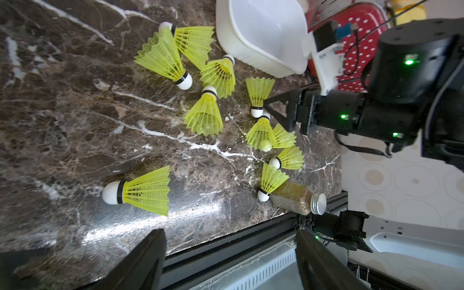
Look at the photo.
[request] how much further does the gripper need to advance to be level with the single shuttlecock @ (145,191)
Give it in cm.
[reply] 9 centimeters
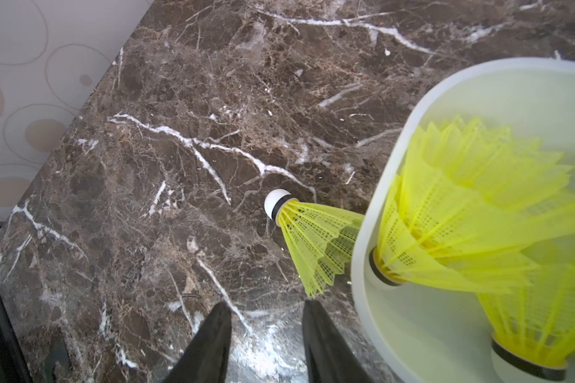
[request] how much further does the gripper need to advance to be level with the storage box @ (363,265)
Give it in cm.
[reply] 2 centimeters
